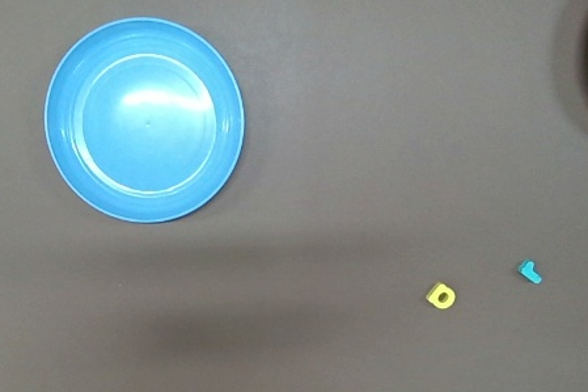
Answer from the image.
[request] Measure the width of the blue plate from the image.
(A) 13.4 in
(B) 7.7 in
[reply] B
